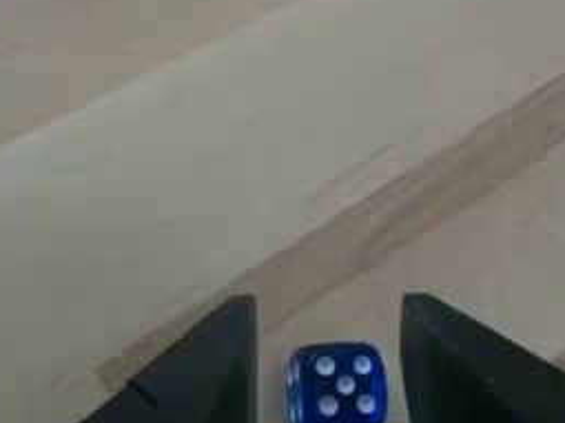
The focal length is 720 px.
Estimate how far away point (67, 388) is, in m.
0.118
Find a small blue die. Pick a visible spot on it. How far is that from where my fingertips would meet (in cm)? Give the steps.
Where the fingertips would meet: at (336, 320), depth ≈ 11.0 cm
Small blue die: at (335, 377), depth ≈ 11.7 cm
Forward = object depth − fingertip depth = 11.7 − 11.0 = 0.7 cm
Right of the fingertips ≈ 0.1 cm
Down from the fingertips ≈ 1.1 cm
Total distance = √(forward² + right² + down²) = √(0.7² + 0.1² + 1.1²) = 1.3 cm
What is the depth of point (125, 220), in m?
0.130
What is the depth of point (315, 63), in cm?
14.9
